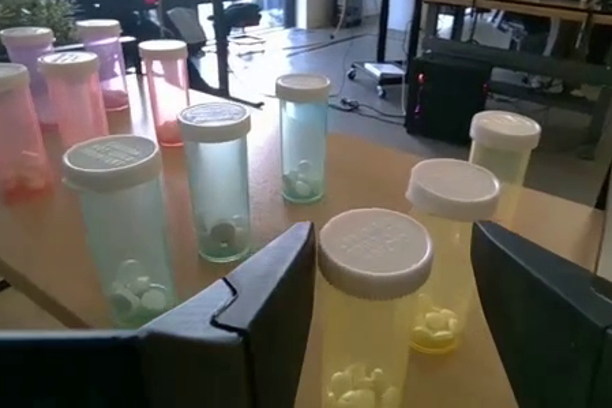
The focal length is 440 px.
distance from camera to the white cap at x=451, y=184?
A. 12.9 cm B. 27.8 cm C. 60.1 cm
A. 12.9 cm
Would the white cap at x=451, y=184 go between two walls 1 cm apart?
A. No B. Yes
A. No
